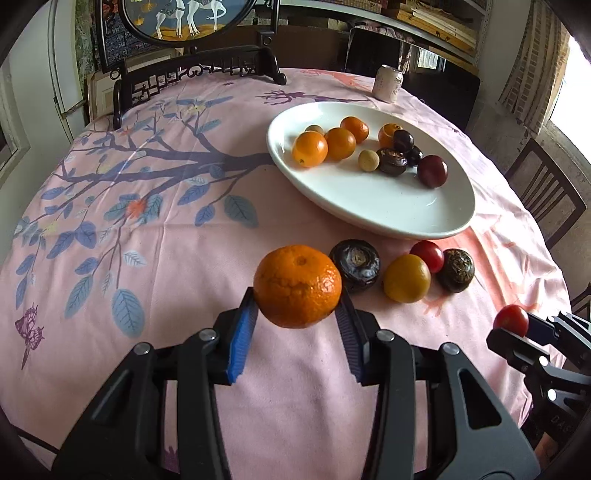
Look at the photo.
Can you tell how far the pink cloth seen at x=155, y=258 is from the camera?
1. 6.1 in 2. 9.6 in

1

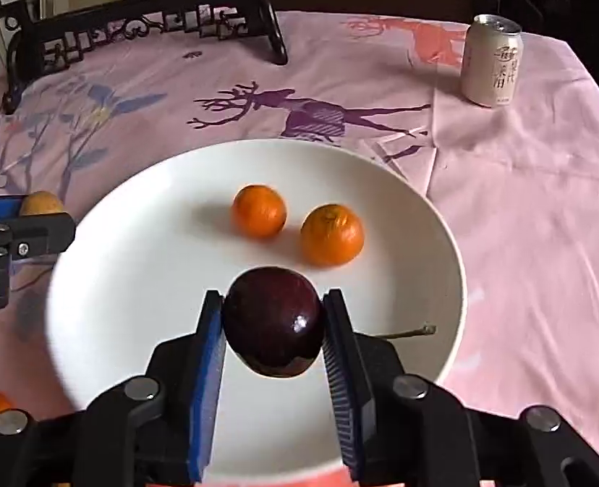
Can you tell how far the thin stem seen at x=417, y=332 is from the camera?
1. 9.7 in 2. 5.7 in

1

